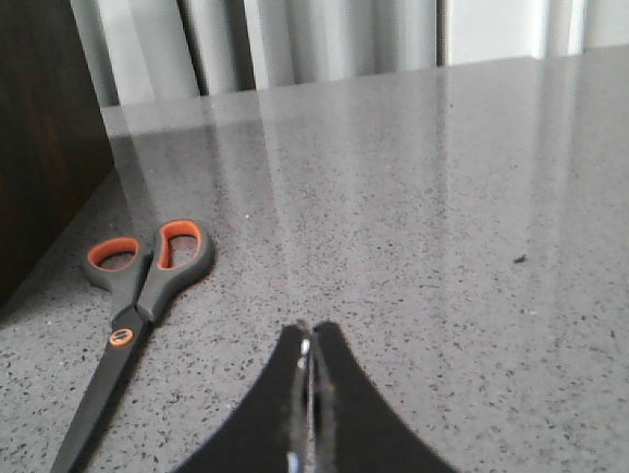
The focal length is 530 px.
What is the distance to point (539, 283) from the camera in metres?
0.272

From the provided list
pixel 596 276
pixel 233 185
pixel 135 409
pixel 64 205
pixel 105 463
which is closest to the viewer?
pixel 105 463

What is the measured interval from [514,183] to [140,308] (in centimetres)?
26.4

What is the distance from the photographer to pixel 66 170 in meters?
0.395

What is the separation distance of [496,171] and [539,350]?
0.199 meters

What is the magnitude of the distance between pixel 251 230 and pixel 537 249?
6.95 inches

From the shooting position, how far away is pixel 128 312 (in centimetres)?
27.3

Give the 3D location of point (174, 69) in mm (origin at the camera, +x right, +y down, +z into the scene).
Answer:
(-185, -221, 699)

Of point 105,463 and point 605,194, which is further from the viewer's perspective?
point 605,194

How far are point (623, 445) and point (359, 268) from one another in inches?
5.91

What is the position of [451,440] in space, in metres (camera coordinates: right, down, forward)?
(0.049, 0.073, 0.196)

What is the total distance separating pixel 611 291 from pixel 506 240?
0.064 meters

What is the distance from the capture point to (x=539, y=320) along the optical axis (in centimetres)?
24.7

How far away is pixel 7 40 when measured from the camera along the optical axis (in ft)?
1.058

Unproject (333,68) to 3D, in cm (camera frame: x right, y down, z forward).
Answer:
(2.6, -23.0, 72.2)

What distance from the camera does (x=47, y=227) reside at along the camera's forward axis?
359 mm

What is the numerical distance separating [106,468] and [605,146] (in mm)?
407

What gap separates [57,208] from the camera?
0.375 meters

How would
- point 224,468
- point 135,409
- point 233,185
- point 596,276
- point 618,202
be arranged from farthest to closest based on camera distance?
point 233,185 > point 618,202 > point 596,276 > point 135,409 > point 224,468

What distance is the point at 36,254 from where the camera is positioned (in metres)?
0.344

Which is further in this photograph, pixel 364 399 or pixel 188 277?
pixel 188 277

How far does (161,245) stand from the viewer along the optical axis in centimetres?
33.1
